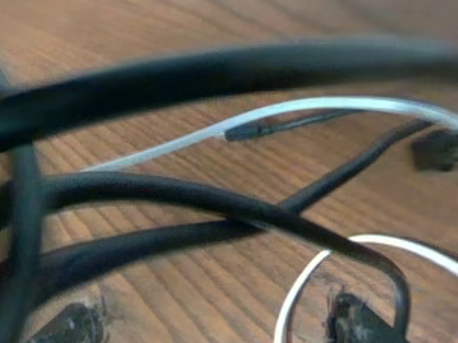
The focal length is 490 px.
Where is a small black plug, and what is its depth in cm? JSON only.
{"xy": [436, 149], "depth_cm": 22.9}
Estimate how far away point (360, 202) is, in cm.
24.1
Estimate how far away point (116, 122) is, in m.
0.357
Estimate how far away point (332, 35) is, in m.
0.279
